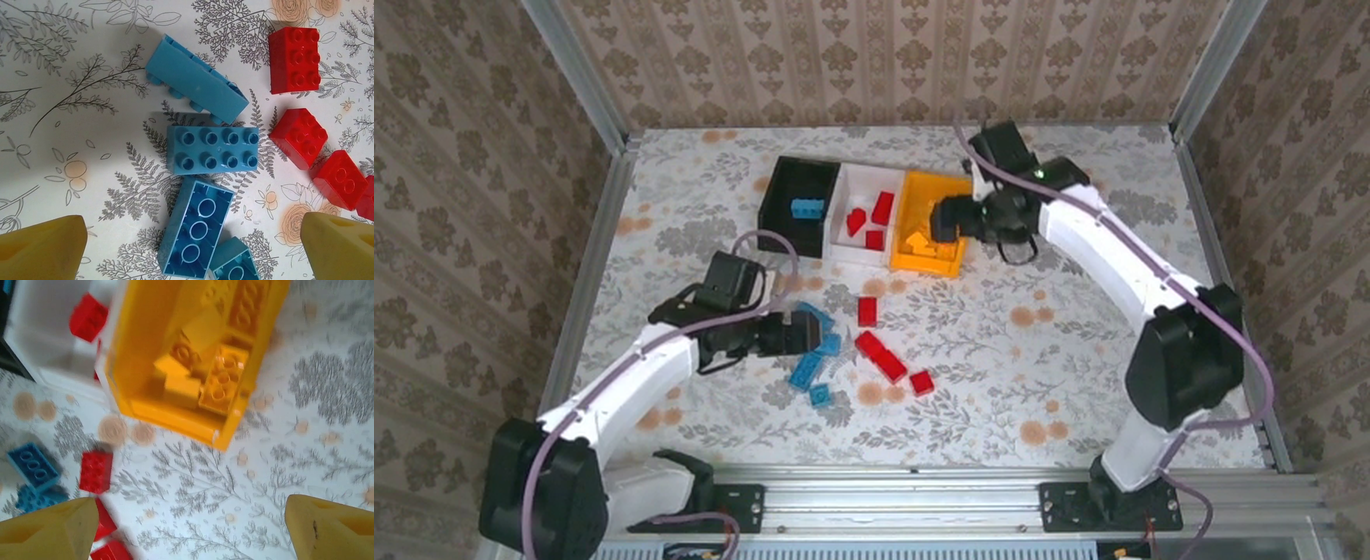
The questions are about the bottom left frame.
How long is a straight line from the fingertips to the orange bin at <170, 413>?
around 134 millimetres
